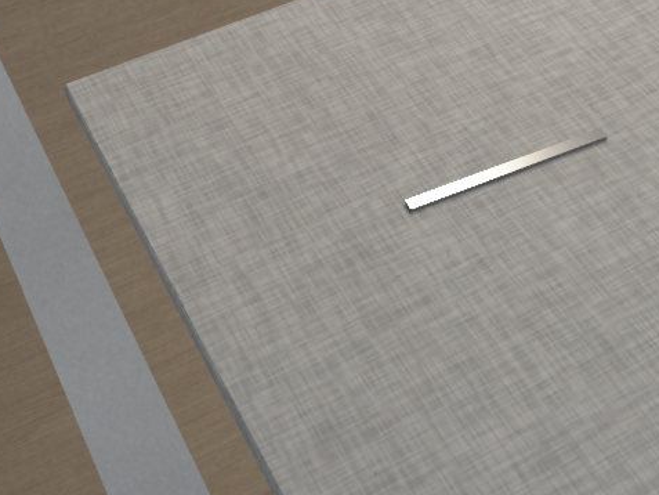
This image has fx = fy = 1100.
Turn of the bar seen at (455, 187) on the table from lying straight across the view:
23 degrees
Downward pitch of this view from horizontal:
53 degrees
